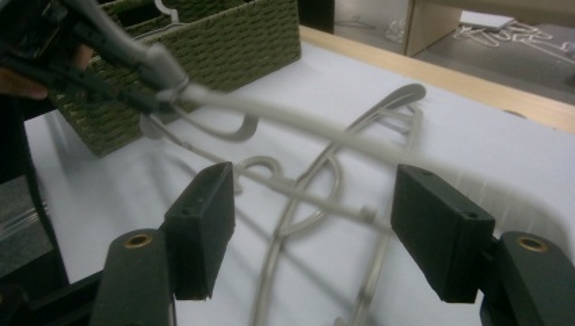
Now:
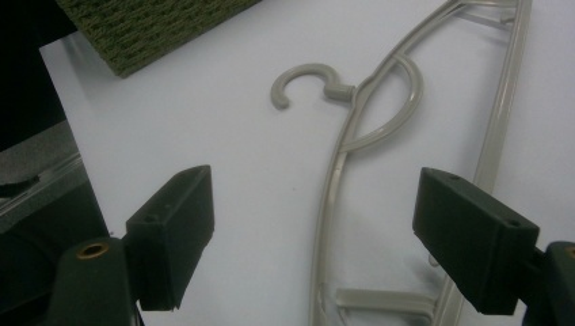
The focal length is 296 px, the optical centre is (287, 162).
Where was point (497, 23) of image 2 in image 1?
[400, 129]
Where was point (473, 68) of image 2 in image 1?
[383, 167]
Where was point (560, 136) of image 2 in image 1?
hidden
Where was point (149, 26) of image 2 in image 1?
[129, 116]
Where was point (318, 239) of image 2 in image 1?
[254, 310]
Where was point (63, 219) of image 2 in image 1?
[24, 290]
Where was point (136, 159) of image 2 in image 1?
[107, 236]
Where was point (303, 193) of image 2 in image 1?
[246, 270]
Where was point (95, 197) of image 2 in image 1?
[66, 272]
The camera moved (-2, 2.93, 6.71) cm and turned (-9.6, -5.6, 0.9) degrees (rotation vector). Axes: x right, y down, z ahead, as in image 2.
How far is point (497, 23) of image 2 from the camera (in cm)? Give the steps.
In image 1: (400, 129)
Lens distortion: small
Without the rotation = (400, 129) rotated by (9.6, 5.6, -0.9) degrees = (438, 72)
Parallax in x = 438 − 497 = -59 px
Pixels from centre = 438 − 287 = 151 px
Depth = (focal length × move right − pixels from centre × move ahead) / parallax = (296 × (-2) − 151 × 6.71) / (-59) = (-592 − 1013.21) / (-59) = -1605.21 / (-59) = 27.2 cm
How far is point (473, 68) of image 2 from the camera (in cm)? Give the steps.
In image 1: (383, 167)
Lens distortion: small
Without the rotation = (383, 167) rotated by (9.6, 5.6, -0.9) degrees = (417, 114)
Parallax in x = 417 − 473 = -56 px
Pixels from centre = 417 − 287 = 130 px
Depth = (focal length × move right − pixels from centre × move ahead) / parallax = (296 × (-2) − 130 × 6.71) / (-56) = (-592 − 872.3) / (-56) = -1464.3 / (-56) = 26.1 cm
